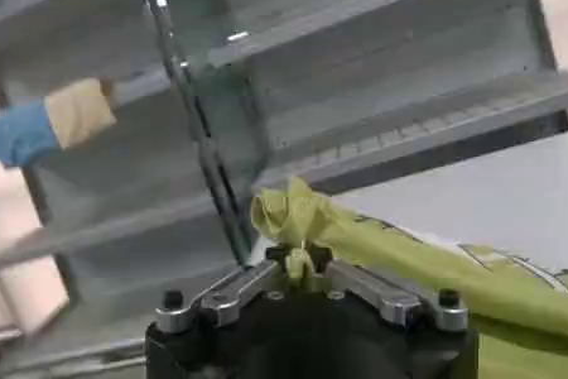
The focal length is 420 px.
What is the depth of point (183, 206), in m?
1.13
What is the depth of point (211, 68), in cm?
111.7
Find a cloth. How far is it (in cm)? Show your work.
Location: (78, 110)
Endpoints: (68, 86), (89, 136)
Size in pixels = √((89 - 68)² + (136 - 86)²) = 54 px
Physical size ≈ 14.9 cm
Depth = focal length × physical size / size in pixels = 420 × 14.9 / 54 = 115.9 cm
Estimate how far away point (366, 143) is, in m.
1.13
